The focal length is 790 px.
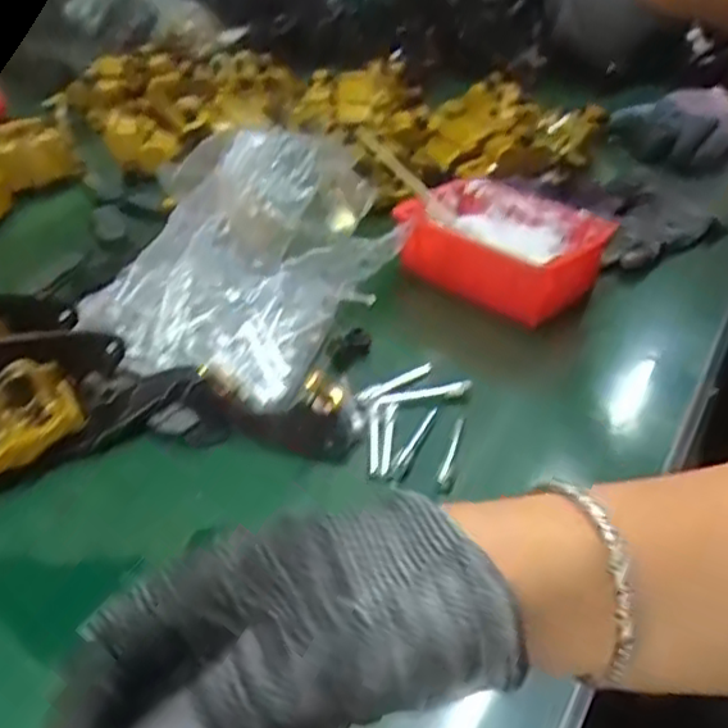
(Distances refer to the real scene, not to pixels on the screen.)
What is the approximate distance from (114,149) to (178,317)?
1.095 ft

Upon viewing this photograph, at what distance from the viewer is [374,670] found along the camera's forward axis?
20.4cm

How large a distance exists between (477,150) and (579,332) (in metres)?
0.245

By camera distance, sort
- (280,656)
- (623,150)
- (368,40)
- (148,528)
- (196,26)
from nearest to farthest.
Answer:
(280,656) < (148,528) < (623,150) < (196,26) < (368,40)

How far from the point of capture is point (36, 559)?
1.318ft

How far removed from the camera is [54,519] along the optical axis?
422mm

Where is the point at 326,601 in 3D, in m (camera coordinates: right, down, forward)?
(-0.010, 0.063, 0.209)

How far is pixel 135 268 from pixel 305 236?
5.16 inches

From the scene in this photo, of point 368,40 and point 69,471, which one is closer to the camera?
point 69,471

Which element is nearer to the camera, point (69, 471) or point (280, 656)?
point (280, 656)

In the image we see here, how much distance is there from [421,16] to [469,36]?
136mm

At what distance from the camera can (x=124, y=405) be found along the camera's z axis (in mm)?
478

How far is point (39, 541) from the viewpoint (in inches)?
16.18

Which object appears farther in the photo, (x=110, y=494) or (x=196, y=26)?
(x=196, y=26)

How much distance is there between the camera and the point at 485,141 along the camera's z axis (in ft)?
2.344

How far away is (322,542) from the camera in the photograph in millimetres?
223

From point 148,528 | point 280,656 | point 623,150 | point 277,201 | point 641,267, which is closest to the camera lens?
point 280,656

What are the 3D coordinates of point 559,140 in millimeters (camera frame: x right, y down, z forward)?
(197, -225, 794)

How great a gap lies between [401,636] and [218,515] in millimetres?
237

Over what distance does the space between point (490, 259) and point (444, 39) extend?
0.740 meters

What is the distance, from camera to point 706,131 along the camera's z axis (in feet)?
2.547

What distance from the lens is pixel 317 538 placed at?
0.740 feet

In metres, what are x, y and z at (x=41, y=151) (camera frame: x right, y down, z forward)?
(-0.302, -0.199, 0.740)
